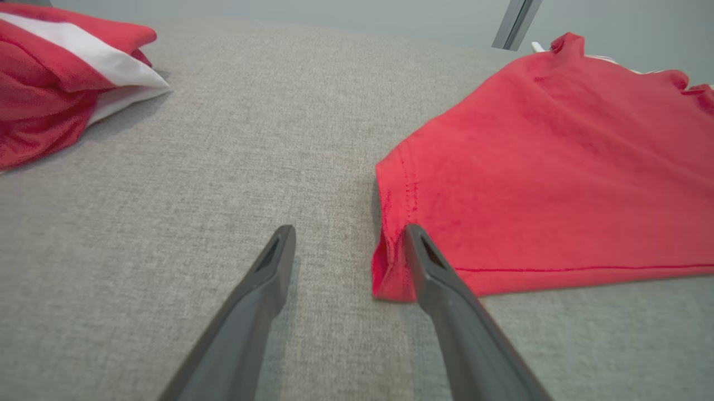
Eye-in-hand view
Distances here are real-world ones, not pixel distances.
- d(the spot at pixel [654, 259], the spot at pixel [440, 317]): 13.8 cm
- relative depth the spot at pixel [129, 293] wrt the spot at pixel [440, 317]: 2.7 cm
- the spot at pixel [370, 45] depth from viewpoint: 27.1 cm
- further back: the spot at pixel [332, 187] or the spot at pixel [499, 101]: the spot at pixel [499, 101]
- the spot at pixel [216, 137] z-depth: 15.5 cm
